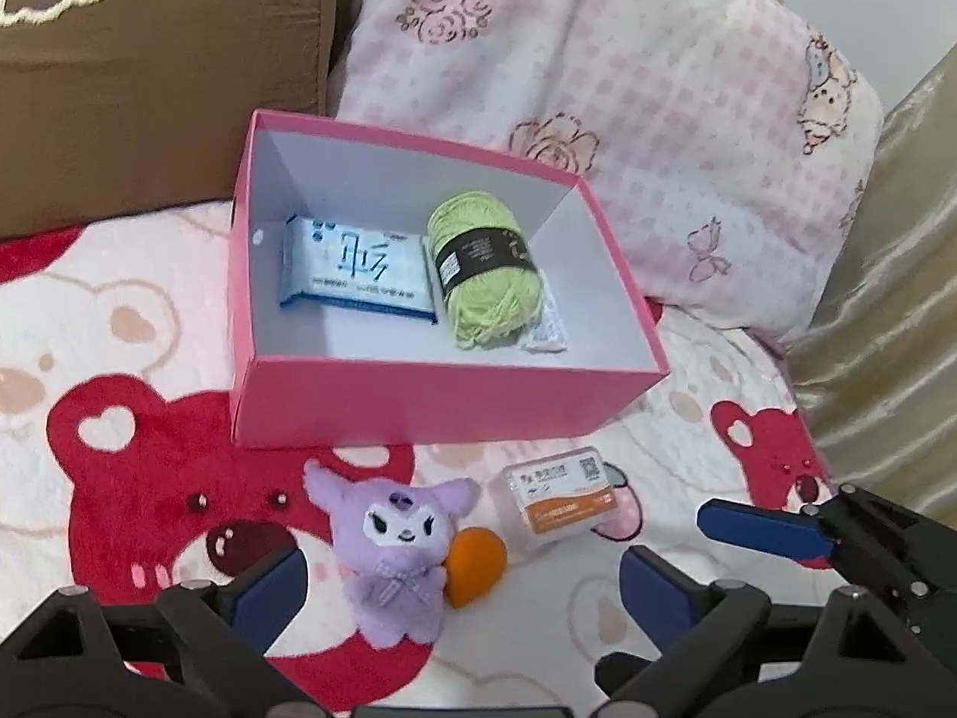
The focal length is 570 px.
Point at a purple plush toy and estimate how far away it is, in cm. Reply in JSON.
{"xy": [396, 553], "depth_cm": 35.3}
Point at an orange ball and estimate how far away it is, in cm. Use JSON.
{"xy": [475, 557], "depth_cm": 38.5}
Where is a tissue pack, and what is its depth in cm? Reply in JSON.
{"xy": [358, 276], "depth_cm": 45.3}
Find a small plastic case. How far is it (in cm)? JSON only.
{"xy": [555, 500], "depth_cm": 43.3}
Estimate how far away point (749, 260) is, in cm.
61.8
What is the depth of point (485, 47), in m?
0.42
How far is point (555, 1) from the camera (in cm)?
39.3
